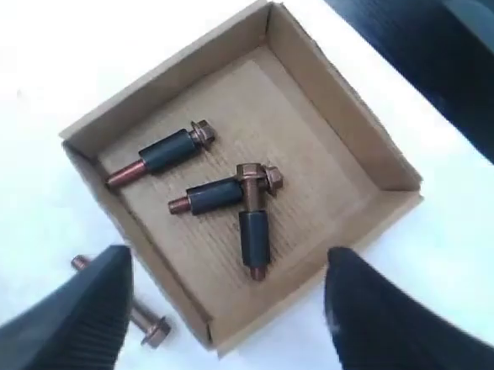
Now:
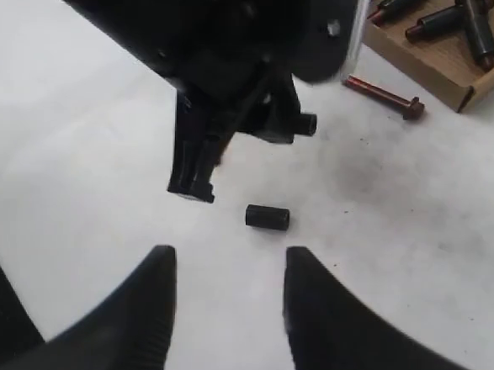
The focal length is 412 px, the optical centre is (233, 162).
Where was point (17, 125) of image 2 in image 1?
out of view
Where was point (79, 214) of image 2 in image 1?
out of view
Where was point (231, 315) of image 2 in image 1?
out of view
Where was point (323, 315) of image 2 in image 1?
on the gripper
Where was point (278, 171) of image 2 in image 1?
out of view
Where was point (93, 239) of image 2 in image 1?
out of view
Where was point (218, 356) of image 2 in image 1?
out of view
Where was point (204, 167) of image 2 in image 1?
moved
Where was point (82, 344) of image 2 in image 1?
on the gripper
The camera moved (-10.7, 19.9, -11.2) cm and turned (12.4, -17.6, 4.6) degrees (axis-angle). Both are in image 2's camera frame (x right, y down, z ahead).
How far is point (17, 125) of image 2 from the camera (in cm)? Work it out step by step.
Same point in image 1: out of view, so can't triangulate
Depth ≈ 45.0 cm
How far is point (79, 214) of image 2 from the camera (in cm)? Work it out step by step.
Same point in image 1: out of view, so can't triangulate
Depth ≈ 38.8 cm
